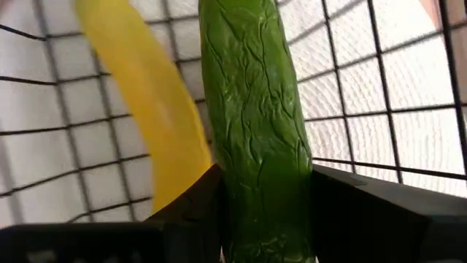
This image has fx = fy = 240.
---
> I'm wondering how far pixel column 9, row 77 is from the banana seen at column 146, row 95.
approx. 8 cm
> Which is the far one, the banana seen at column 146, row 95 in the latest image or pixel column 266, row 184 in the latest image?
the banana seen at column 146, row 95 in the latest image
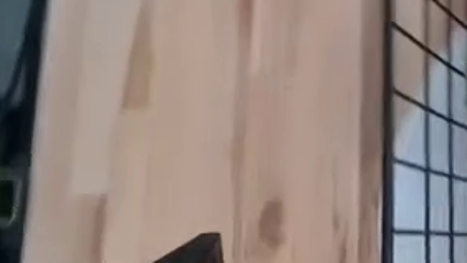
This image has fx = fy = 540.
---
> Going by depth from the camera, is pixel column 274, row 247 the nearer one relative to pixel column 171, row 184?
yes
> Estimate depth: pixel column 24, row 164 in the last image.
approx. 51 cm
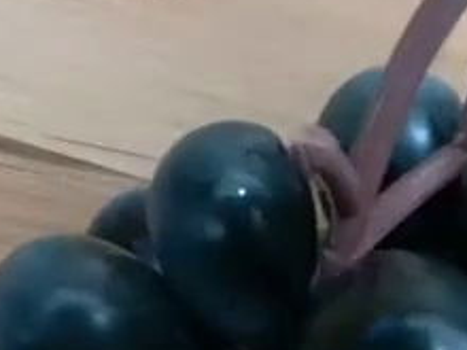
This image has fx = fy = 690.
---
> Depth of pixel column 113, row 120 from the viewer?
approx. 9 cm
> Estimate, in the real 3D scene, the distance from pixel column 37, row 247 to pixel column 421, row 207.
approx. 4 cm
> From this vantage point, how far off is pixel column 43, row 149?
approx. 9 cm
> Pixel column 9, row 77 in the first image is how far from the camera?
approx. 14 cm
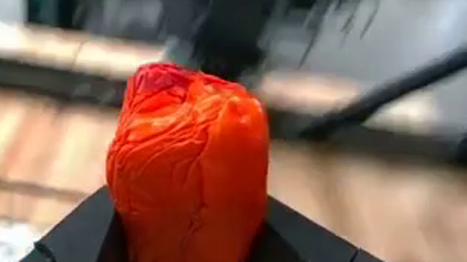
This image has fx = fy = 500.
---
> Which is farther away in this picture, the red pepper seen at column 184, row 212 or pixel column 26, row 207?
pixel column 26, row 207
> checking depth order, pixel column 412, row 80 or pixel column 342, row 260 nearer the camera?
pixel column 342, row 260
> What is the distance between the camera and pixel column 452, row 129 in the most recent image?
approx. 78 cm
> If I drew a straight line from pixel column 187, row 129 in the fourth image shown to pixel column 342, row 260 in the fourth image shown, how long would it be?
approx. 3 cm
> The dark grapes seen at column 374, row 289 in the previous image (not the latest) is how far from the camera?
approx. 6 cm
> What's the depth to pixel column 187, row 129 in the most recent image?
approx. 8 cm
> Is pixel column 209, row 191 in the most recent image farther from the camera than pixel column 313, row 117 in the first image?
no
